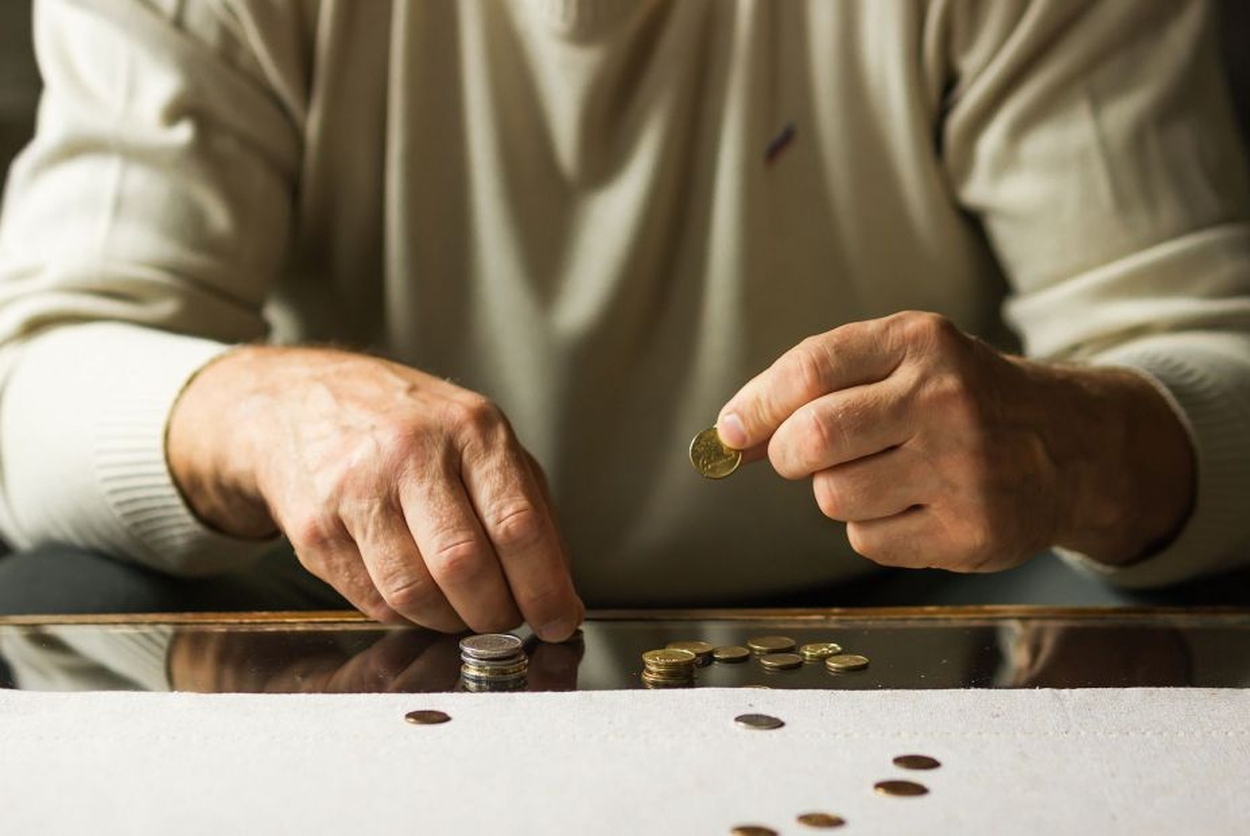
Operator: Determine the distance from the spot at (1129, 166) to the spot at (251, 259). (in mm)
Robot: 378 millimeters
Operator: Would you say the ribbed cuff seen at (148, 462) lies more than 1000 millimeters from where the camera is? (yes/no)
Robot: No
Operator: Could you estimate how far the spot at (198, 116) is from the camera in mm?
Robot: 878 millimeters
Operator: Tell me the distance from the camera to the spot at (251, 259). (in mm)
Robot: 883 millimeters
Operator: In this picture, how far from the camera is the spot at (1129, 166) in mm?
Robot: 903 millimeters
Operator: How far is the spot at (1177, 178) from me, looking through this camera in mm?
Robot: 905 millimeters
Operator: How far is the spot at (1177, 178) away from the ribbed cuff seen at (148, 462) in mm?
Robot: 451 millimeters
